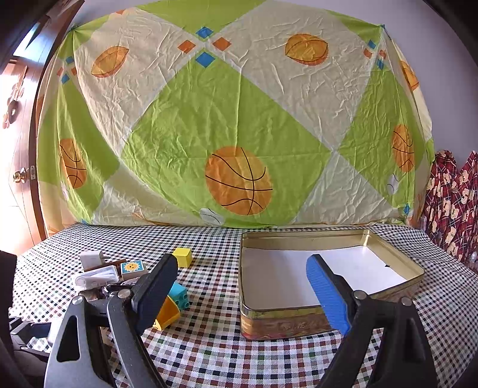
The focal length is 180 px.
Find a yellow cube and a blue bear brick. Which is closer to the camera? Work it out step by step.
Yellow cube: pixel (183, 255), depth ≈ 30.0 cm
Blue bear brick: pixel (178, 294), depth ≈ 19.7 cm
Depths: 19.7 < 30.0
Closer: blue bear brick
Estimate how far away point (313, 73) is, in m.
0.355
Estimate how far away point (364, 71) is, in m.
0.347
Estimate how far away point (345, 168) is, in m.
0.418
